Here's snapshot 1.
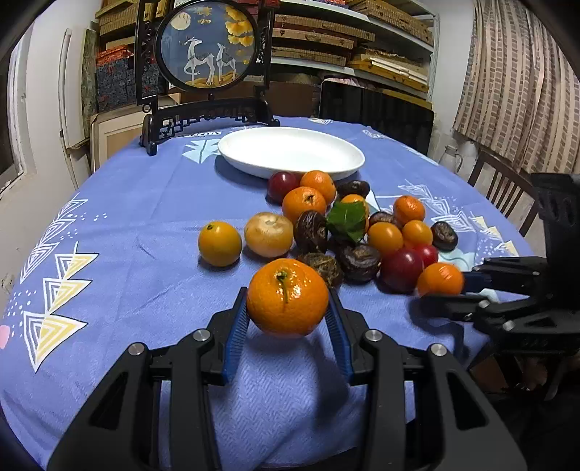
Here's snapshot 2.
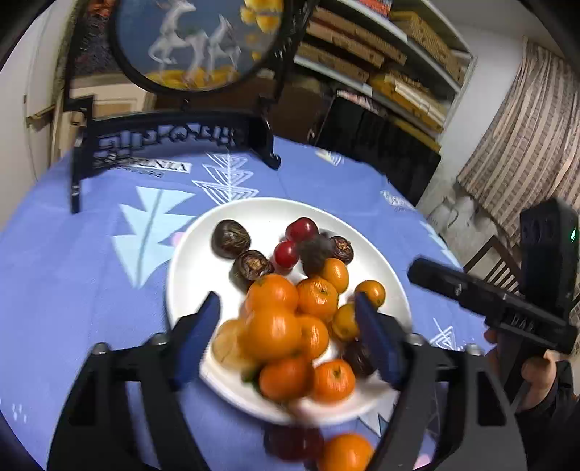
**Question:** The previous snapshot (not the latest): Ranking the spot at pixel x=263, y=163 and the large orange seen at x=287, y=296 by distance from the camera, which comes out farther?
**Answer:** spot at pixel x=263, y=163

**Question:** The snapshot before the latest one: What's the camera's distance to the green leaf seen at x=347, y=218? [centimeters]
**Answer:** 19.1

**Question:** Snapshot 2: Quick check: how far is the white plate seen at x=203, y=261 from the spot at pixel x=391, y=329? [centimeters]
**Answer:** 17.5

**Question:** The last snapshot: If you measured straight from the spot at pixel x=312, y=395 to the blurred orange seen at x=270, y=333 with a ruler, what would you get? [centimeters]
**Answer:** 6.8

